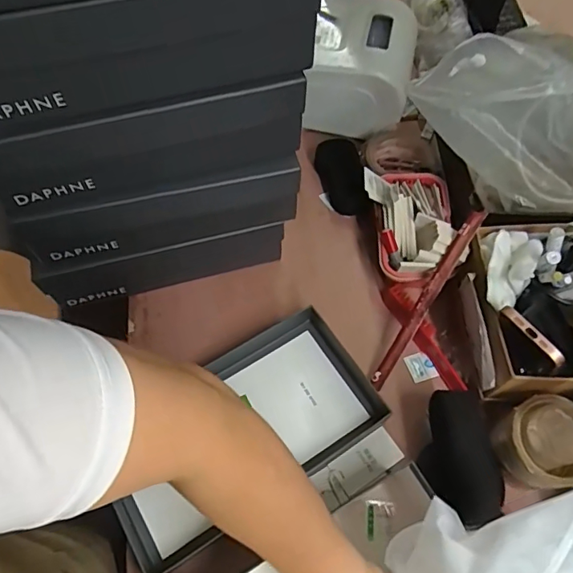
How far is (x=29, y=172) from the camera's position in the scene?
434 millimetres

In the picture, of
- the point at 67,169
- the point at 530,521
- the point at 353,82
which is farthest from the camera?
the point at 353,82

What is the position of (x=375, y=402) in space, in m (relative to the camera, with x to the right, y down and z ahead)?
(0.106, 0.138, 0.589)

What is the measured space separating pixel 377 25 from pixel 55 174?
53.4cm

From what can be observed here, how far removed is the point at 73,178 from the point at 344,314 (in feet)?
1.266

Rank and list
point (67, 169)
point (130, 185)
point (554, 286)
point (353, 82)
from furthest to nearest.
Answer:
point (353, 82), point (554, 286), point (130, 185), point (67, 169)

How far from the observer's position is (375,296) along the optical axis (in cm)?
68.5

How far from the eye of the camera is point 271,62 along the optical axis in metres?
0.428

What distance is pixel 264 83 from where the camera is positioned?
0.443 meters

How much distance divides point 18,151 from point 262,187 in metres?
0.229

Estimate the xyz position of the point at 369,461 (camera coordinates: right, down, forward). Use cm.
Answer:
(9.5, 19.9, 56.4)

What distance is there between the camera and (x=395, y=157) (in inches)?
29.92

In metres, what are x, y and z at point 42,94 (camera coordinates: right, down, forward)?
(-0.188, -0.149, 0.383)

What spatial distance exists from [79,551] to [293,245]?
43.0 centimetres

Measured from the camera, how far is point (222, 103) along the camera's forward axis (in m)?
0.439

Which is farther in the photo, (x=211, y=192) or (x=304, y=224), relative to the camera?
(x=304, y=224)

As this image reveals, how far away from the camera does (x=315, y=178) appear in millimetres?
751

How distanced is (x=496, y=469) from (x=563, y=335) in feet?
0.593

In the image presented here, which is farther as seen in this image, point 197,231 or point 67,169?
point 197,231

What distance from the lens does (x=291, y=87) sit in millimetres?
447

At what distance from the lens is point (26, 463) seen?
18.8cm

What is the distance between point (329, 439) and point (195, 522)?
0.565ft
